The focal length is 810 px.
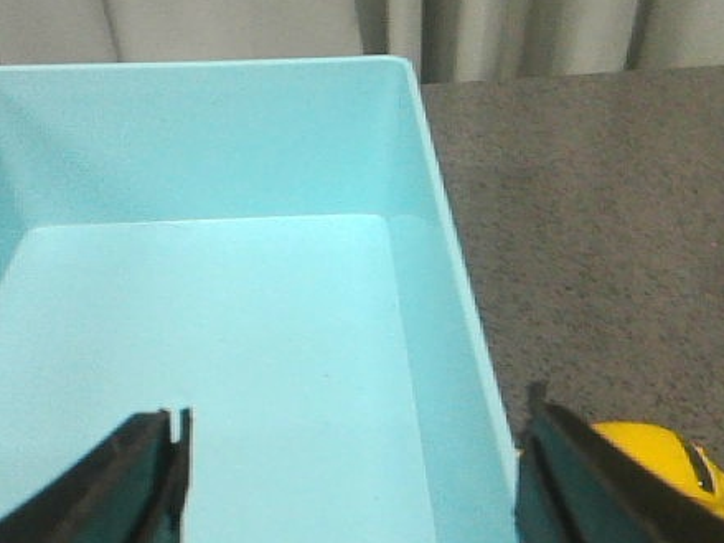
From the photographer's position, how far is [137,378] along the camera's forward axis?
1.274ft

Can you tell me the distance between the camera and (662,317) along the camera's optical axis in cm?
42.4

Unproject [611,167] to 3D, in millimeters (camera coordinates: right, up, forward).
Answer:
(166, 69, 544)

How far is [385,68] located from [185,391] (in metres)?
0.20

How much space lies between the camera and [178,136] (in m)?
0.45

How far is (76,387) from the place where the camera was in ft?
1.26

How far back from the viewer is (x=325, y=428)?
14.26 inches

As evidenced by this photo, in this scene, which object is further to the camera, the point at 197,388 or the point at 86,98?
the point at 86,98

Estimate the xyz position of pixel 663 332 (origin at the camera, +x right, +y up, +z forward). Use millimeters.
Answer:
(153, -31, 415)

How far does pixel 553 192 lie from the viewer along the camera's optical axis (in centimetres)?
52.1

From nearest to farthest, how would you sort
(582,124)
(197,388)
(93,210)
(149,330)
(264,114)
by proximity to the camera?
(197,388)
(149,330)
(264,114)
(93,210)
(582,124)

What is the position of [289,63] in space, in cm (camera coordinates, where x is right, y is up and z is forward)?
(-3.9, 11.1, 43.3)

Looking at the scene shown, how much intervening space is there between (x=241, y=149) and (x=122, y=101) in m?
0.07

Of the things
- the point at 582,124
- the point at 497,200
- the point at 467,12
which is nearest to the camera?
the point at 497,200

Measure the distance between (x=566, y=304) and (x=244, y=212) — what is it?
0.641ft

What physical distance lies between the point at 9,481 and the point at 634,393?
0.28 metres

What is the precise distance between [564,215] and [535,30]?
0.801 ft

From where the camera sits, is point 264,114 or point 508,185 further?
point 508,185

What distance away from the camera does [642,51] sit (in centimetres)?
69.9

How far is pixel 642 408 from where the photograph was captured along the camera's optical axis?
0.38 meters

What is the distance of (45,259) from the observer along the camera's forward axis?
1.517ft

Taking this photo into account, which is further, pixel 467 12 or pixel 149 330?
pixel 467 12

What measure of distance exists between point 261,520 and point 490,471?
0.406 ft
